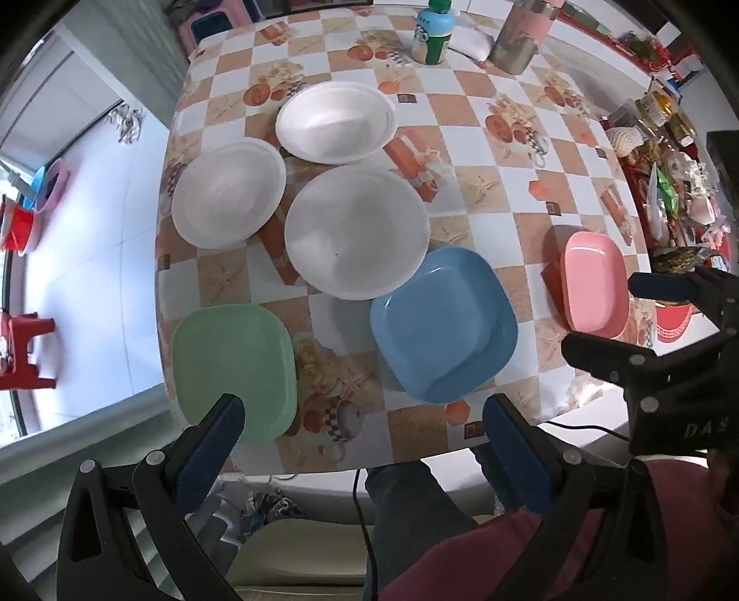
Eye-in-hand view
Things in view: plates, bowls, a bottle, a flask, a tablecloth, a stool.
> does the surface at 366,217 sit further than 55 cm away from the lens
No
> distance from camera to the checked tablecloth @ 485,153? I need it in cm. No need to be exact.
27
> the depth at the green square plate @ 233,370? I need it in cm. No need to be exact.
26
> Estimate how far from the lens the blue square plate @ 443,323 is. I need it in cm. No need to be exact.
27
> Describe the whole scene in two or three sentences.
A table with a checked, patterned cloth holds several white round dishes along with green, blue and pink ones. A bottle and a metal flask stand at the far end, and black gripper jaws reach in from the near side and the right. Someone's legs are visible below the table edge, and the tiled floor to the left has a red stool on it.
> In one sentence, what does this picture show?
It shows a view from above of a dining table set with empty plates and bowls, with black gripper jaws in the foreground.
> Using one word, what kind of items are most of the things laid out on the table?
Dishes
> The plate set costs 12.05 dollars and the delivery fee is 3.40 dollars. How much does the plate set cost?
12.05 dollars
